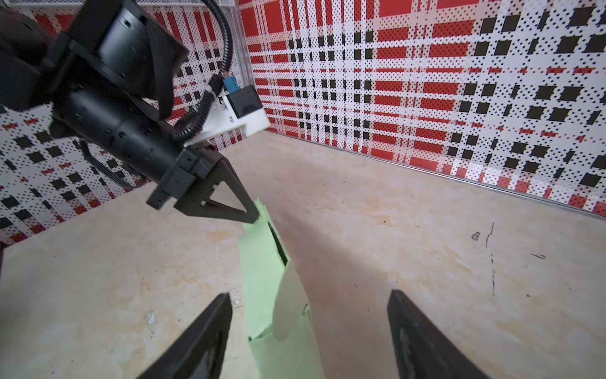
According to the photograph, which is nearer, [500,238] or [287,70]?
[500,238]

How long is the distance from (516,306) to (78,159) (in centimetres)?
89.3

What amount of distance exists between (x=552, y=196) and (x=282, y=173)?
579mm

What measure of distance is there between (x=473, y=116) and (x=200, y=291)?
609 mm

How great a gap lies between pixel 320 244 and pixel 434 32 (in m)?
0.456

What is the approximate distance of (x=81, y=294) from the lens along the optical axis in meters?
0.336

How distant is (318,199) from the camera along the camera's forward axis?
46.9cm

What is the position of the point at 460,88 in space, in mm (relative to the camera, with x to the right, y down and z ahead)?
(323, -189, 449)

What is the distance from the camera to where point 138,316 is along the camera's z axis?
11.80 inches

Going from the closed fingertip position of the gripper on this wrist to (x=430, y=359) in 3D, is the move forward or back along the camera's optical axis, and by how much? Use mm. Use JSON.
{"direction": "back", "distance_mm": 30}

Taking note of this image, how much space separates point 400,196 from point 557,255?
0.759ft

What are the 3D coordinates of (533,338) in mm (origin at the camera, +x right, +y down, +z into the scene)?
(251, 159, 235)

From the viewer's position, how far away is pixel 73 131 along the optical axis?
0.203 metres

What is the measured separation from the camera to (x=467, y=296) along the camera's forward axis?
0.277m

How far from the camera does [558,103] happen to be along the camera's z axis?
0.371 meters

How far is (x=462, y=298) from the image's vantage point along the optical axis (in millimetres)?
275

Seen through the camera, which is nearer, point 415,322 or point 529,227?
point 415,322

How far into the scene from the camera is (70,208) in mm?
541

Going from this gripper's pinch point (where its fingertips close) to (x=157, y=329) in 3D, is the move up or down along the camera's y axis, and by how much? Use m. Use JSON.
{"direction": "down", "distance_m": 0.130}

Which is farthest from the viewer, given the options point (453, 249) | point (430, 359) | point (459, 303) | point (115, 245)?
point (115, 245)

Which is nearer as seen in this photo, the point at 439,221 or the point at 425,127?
the point at 439,221

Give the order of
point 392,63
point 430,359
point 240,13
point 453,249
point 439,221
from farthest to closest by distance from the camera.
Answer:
1. point 240,13
2. point 392,63
3. point 439,221
4. point 453,249
5. point 430,359

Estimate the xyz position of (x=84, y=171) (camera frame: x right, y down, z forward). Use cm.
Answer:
(-57.1, -3.0, 54.4)

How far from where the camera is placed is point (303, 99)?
2.369 ft

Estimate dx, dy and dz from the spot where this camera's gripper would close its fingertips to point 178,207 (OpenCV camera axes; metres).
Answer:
(-0.135, -0.028, 0.131)

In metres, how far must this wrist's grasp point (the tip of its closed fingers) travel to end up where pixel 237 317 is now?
0.242

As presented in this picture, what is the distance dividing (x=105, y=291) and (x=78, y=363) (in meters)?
0.099
